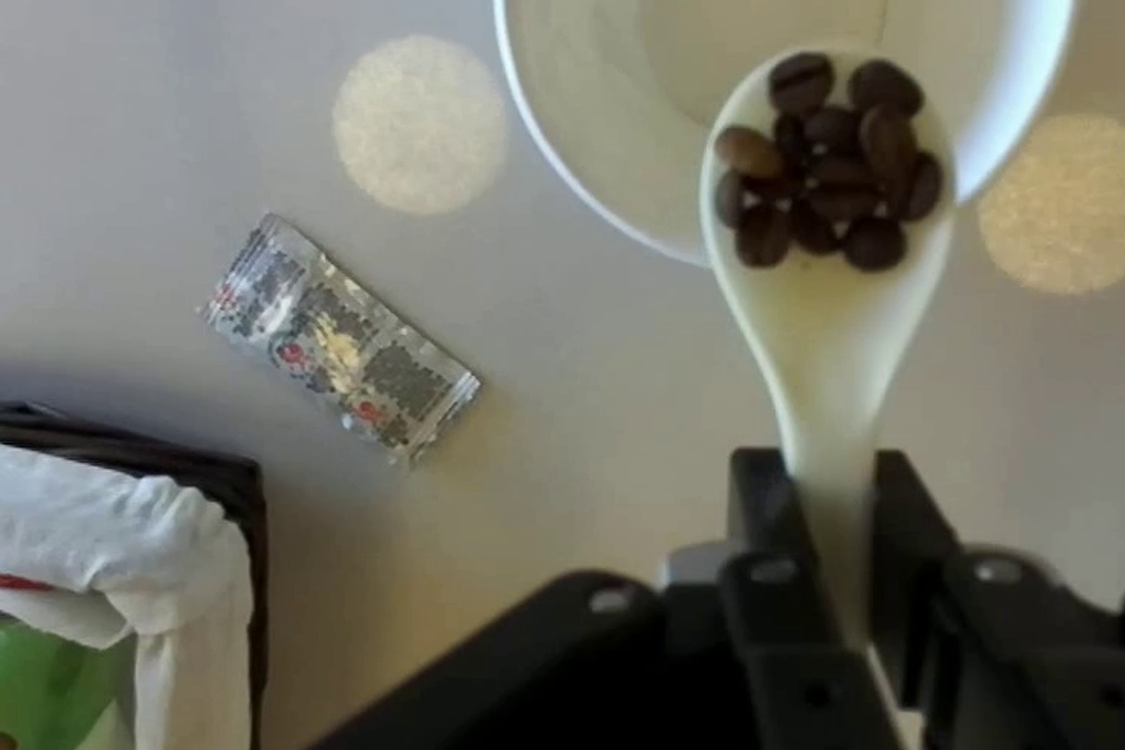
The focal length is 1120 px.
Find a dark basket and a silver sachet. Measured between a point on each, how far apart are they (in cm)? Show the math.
Dark basket: pixel (231, 475), depth ≈ 30.9 cm
Silver sachet: pixel (345, 344), depth ≈ 31.2 cm
Difference across the image ≈ 4.8 cm
Depth difference = 31.2 - 30.9 = 0.3 cm
Distance = √(difference across the image² + depth difference²) = √(4.8² + 0.3²) = 4.8 cm
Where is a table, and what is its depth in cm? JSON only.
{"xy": [542, 514], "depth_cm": 32.8}
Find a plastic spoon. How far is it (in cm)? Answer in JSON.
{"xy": [828, 344], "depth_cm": 15.7}
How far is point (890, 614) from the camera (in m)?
0.146
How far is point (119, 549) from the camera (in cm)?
24.7
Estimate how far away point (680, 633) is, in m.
0.125
